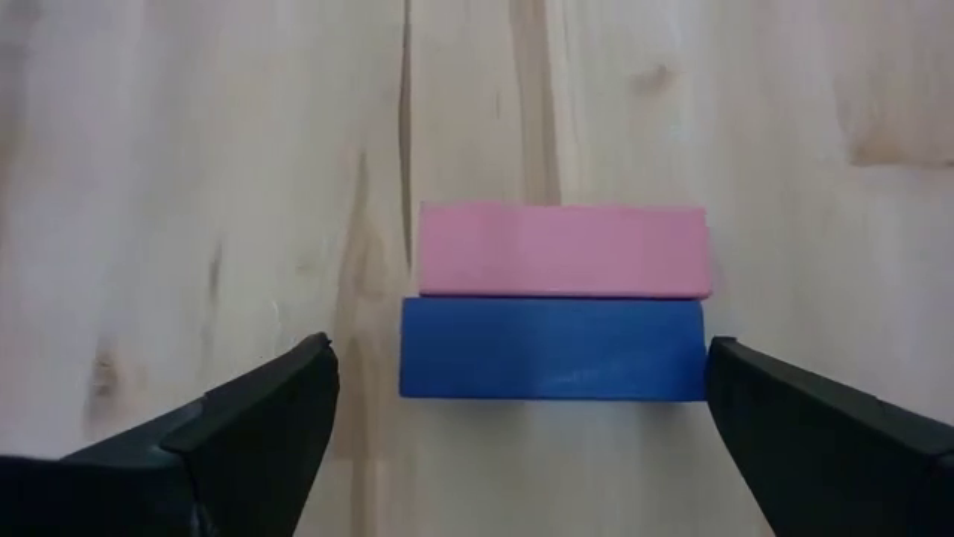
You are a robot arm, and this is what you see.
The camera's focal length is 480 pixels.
> For my lab report, what is the width of the pink block at x=562, y=249?
23 millimeters
> Please, the length of the pink block at x=562, y=249?
74 millimeters
> What's the camera depth reading for the dark blue block at x=552, y=348?
117 millimeters
